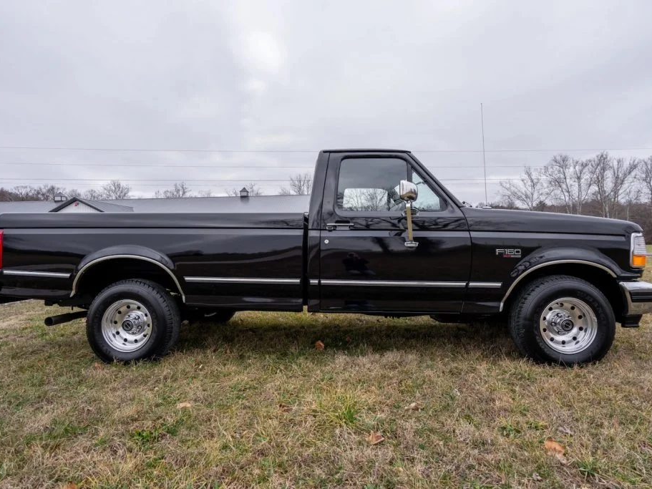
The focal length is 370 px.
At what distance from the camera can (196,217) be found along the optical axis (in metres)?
3.31

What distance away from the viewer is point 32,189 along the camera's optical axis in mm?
61916

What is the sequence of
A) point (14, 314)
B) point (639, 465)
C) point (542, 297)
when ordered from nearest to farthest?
1. point (639, 465)
2. point (542, 297)
3. point (14, 314)

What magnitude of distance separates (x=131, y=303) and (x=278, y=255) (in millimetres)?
1414

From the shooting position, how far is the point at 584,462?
1.86 metres

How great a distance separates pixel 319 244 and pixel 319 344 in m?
1.13

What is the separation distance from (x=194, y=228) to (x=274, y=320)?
6.86ft

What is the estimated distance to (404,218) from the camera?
3.20 m

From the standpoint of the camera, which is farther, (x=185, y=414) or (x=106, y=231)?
(x=106, y=231)

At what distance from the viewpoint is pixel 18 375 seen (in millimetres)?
3033

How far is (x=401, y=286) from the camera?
3197mm

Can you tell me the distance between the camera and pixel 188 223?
3.31m

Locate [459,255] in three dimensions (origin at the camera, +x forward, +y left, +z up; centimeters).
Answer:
(316, -115, -10)

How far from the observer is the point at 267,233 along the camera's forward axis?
3.25 meters

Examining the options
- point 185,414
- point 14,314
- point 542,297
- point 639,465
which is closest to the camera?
point 639,465

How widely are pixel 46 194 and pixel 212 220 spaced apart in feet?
222

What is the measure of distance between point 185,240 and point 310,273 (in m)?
1.16

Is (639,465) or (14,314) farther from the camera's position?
(14,314)

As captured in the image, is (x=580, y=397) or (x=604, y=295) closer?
(x=580, y=397)

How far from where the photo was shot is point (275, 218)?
10.7ft

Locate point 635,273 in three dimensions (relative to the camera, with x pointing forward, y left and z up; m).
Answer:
(3.08, -2.59, -0.24)

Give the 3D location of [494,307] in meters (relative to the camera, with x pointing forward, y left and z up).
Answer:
(3.20, -1.47, -0.55)

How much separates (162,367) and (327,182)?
2.18 meters
